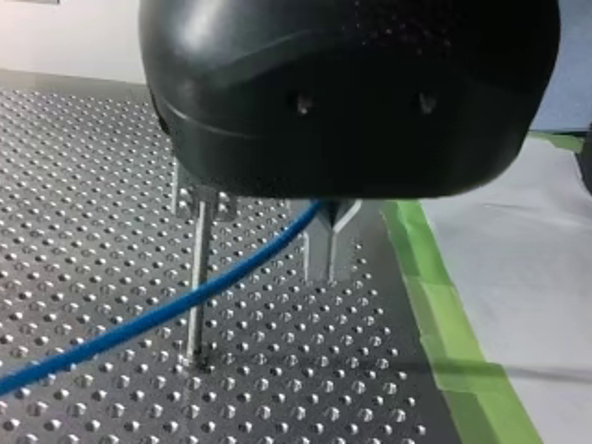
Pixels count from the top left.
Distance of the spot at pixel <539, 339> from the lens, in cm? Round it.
41 cm, roughly.
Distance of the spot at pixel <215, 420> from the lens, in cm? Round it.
30 cm, roughly.
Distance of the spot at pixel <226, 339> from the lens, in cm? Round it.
36 cm, roughly.
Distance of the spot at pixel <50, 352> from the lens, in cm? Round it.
33 cm, roughly.
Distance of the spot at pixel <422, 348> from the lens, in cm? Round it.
38 cm, roughly.
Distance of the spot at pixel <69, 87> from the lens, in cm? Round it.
66 cm, roughly.
